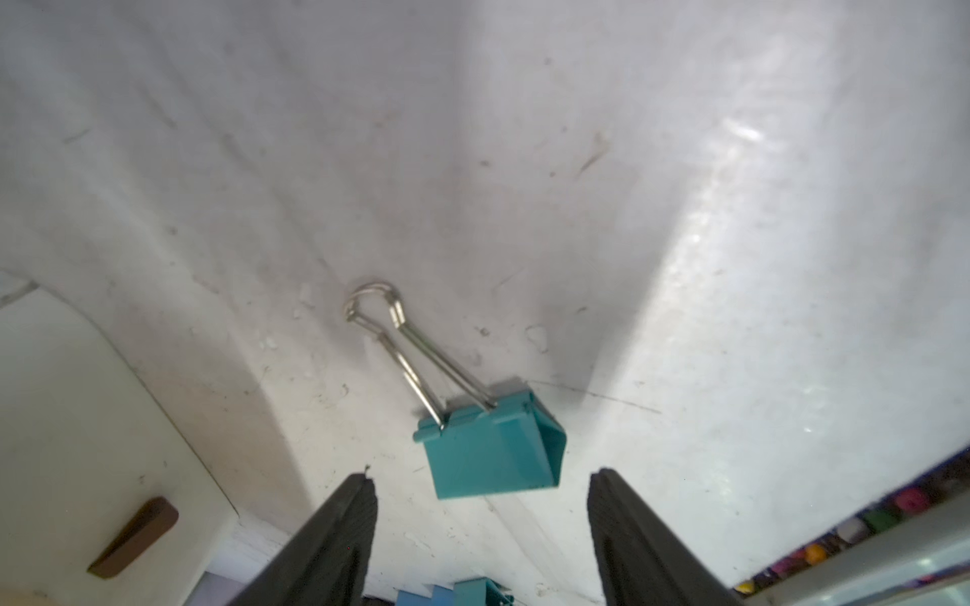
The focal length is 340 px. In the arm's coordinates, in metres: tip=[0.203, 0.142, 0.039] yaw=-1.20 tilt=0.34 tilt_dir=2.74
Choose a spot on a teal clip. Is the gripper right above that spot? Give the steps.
Teal clip: at (490, 446)
Where the gripper would land: (496, 421)
Error right in the picture ~ 0.000 m
Error up in the picture ~ -0.009 m
Picture right, in the arm's axes = (cos(yaw), sin(yaw)) = (cos(-1.20), sin(-1.20)) = (0.362, -0.932)
Picture up, in the arm's axes = (-sin(yaw), cos(yaw)) = (0.932, 0.362)
Move = error right * picture right + error up * picture up = 0.000 * (0.362, -0.932) + (-0.009) * (0.932, 0.362) = (-0.008, -0.003) m
Target = tip + move = (0.203, 0.142) + (-0.008, -0.003) = (0.195, 0.139) m
Distance to move = sqrt((-0.008)**2 + (-0.003)**2) = 0.009 m
Lined up (within 0.02 m)? 0.009 < 0.02, so yes
